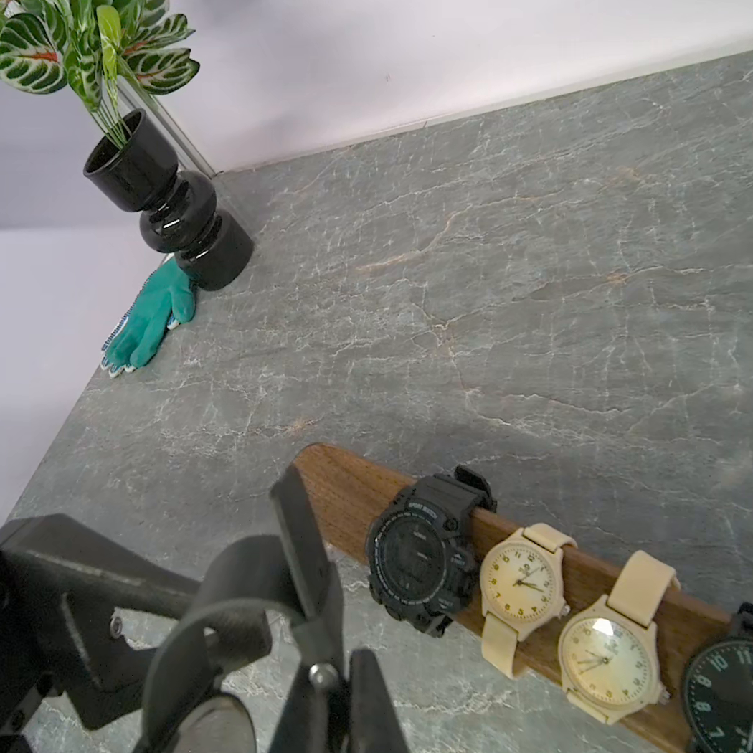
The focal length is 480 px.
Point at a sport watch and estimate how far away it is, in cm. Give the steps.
Pixel: (421, 556)
Edge pixels: (368, 534), (475, 557)
Size in pixels = sqrt((475 - 368)^2 + (557 - 534)^2) = 109 px
Real size: about 5.1 cm
Depth = focal length * real size / size in pixels = 480 * 5.1 / 109 = 22.5 cm
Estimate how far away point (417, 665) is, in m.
0.29
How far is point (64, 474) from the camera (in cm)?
59.5
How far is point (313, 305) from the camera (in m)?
0.50
